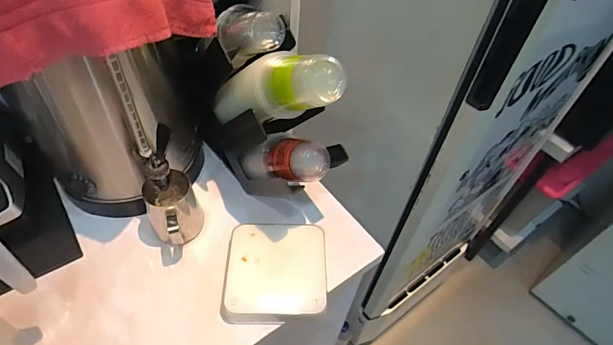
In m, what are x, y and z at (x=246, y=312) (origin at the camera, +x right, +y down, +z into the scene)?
(-0.089, 0.209, 0.580)

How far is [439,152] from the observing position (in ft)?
2.231

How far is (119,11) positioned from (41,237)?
1.436 ft

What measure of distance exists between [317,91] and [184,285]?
38.7 cm

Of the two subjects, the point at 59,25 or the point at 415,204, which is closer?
the point at 59,25

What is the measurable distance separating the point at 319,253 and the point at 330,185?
0.336m

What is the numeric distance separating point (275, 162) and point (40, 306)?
1.373ft

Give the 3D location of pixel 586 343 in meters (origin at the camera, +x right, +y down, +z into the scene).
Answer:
(1.140, 0.696, 1.574)

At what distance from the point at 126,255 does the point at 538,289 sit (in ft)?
5.744

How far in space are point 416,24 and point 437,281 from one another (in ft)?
4.414

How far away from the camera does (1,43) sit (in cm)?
41.0

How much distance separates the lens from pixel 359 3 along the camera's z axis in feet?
2.437

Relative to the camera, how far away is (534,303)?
1.712 meters

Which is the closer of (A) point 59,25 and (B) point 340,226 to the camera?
(A) point 59,25

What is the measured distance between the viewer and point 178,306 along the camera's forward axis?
0.607 m

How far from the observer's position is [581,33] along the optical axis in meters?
0.663

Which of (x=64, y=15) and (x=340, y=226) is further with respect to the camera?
(x=340, y=226)

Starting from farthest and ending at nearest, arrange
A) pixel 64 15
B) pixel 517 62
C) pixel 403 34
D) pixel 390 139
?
pixel 390 139, pixel 403 34, pixel 517 62, pixel 64 15

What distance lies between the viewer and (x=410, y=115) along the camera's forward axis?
0.718 m

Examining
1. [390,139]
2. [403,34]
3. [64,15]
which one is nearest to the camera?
[64,15]

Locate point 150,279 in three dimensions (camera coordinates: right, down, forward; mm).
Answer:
(-256, 176, 633)

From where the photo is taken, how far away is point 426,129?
0.694 metres

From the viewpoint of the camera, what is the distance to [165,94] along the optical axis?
610 millimetres
